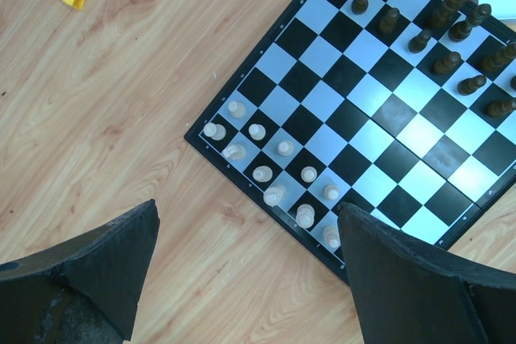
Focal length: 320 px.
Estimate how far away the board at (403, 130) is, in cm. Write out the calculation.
Physical span ≈ 27.8 cm
Endpoints: (278, 20), (490, 207)
Span in the image = √((490 − 278)² + (207 − 20)²) = 283 px
Distance from the camera = focal length × physical span / span in the image = 320 × 27.8 / 283 = 31.4 cm
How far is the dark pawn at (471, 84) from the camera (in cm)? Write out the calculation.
Physical span ≈ 2.5 cm
Endpoints: (459, 91), (485, 78)
Span in the image = √((485 − 459)² + (91 − 78)²) = 29 px
Distance from the camera = focal length × physical span / span in the image = 320 × 2.5 / 29 = 27.6 cm
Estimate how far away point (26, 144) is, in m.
0.409
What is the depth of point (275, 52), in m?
0.330
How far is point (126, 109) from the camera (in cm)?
38.1
